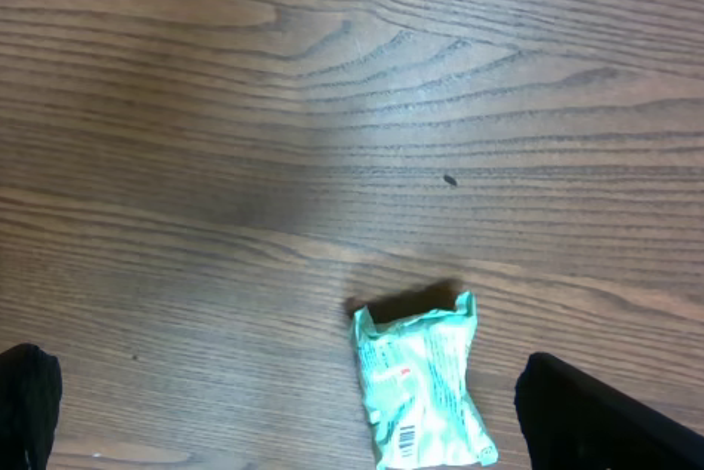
After a 5 cm push forward along its pointing axis, is the end effector still shy of the teal packet? (Y/N)

Y.

From the gripper's perspective, how far above or below its aim is the teal packet?

Down: 16.4 cm.

Before grasping the teal packet, should you move the gripper right? (Y/N)

Y.

